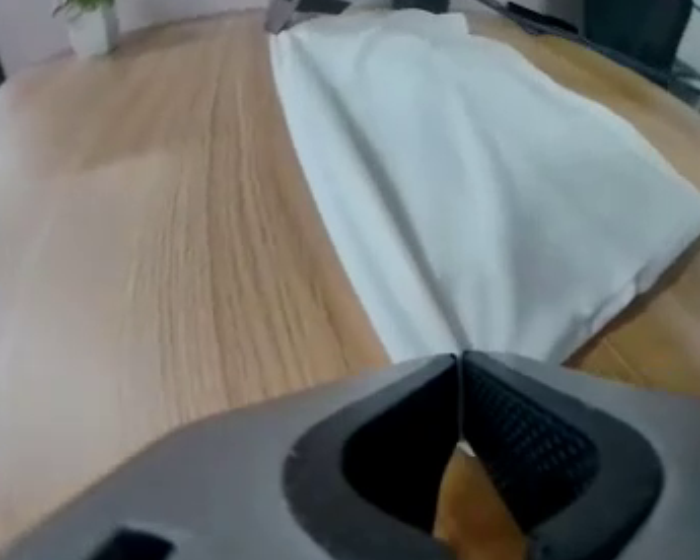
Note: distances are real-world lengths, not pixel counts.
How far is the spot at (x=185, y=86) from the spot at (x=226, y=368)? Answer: 28.6cm
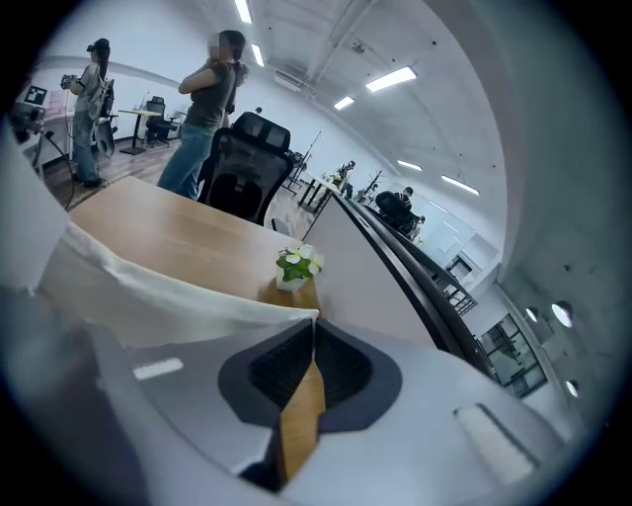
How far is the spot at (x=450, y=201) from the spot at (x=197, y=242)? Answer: 583.0cm
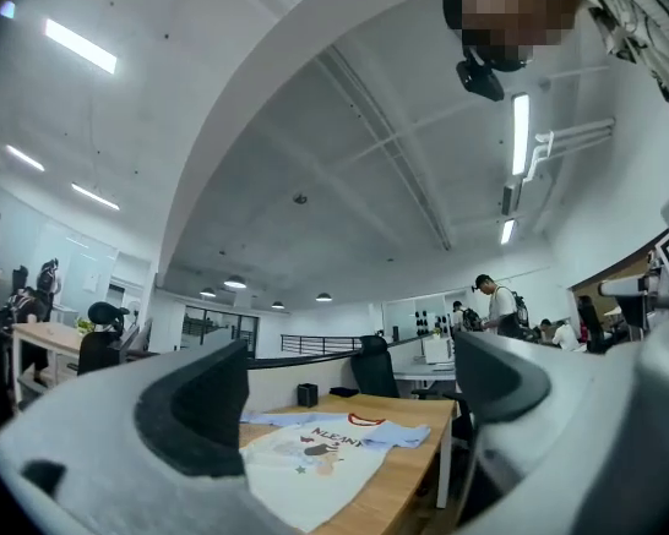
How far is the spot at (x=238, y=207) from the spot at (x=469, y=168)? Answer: 430.5cm
